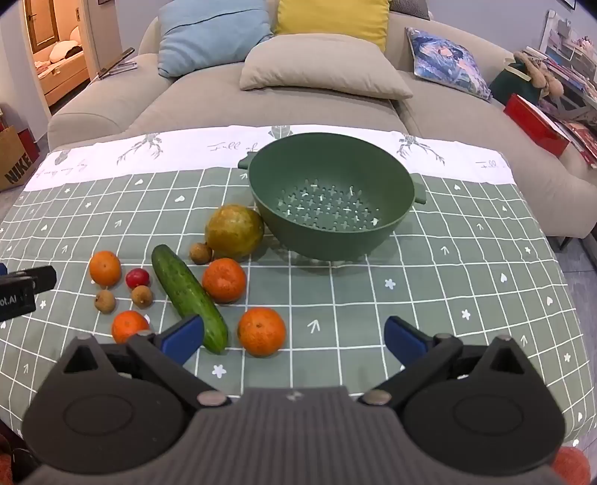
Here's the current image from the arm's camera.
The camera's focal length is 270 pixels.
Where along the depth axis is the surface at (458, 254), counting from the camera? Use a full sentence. The surface at (458, 254) is at a depth of 352 millimetres.
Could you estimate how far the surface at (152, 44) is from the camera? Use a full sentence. The surface at (152, 44) lies at roughly 864 millimetres from the camera.
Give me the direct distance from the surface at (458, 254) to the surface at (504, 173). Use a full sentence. As the crow flies, the surface at (458, 254) to the surface at (504, 173) is 338 millimetres.
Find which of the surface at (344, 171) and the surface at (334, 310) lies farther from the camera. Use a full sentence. Ranking the surface at (344, 171) and the surface at (334, 310) by depth, the farther comes out as the surface at (344, 171).
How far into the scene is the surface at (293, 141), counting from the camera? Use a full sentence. The distance from the camera to the surface at (293, 141) is 374 millimetres.
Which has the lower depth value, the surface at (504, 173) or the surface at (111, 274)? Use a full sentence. The surface at (504, 173) and the surface at (111, 274) differ in depth, and the closer of them is the surface at (111, 274).
